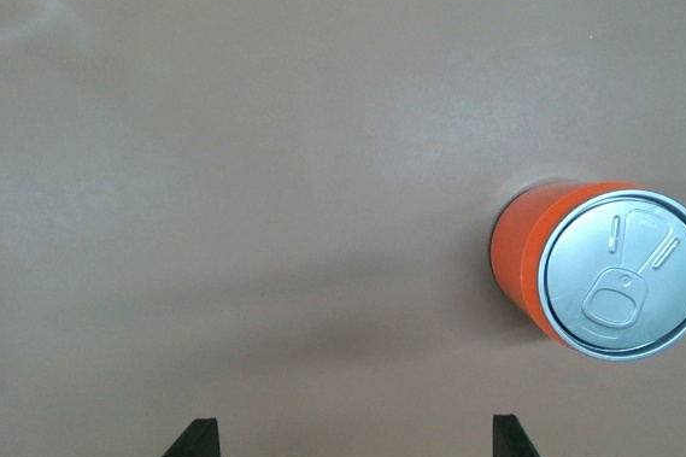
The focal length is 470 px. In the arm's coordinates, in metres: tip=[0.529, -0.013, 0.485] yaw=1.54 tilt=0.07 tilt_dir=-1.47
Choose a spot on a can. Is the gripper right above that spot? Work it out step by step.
Can: pixel (605, 263)
Spot straight below the gripper: (400, 252)
Gap right in the picture ≈ 0.201 m
Gap up in the picture ≈ 0.012 m (measured parallel to the ground, though from here the point appears below the landing spot)
Picture right, in the arm's axes = (cos(yaw), sin(yaw)) = (cos(1.54), sin(1.54)) = (0.031, 1.000)
Picture up, in the arm's axes = (-sin(yaw), cos(yaw)) = (-1.000, 0.031)
Move = gap right × picture right + gap up × picture up = 0.201 × (0.031, 1.000) + 0.012 × (-1.000, 0.031) = (-0.006, 0.201) m
New position = tip + move = (0.529, -0.013) + (-0.006, 0.201) = (0.523, 0.188) m
Length of the move = √((-0.006)² + 0.201²) = 0.201 m
Lined up (within 0.02 m)? 0.201 ≥ 0.02, so no
